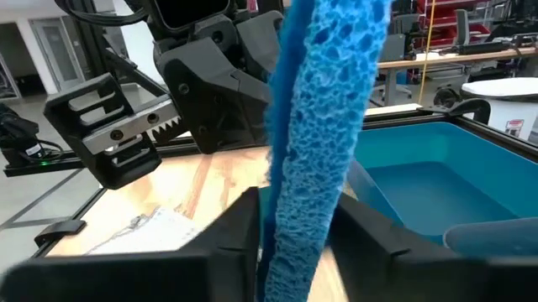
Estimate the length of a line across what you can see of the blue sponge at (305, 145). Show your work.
Actual size ≈ 2.0 cm
Opposite edges: (270, 137), (350, 157)
Apparent size = √((350 − 270)² + (157 − 137)²) = 82 px
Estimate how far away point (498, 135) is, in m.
0.494
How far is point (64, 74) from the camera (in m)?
4.510
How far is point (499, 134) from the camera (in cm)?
49.6
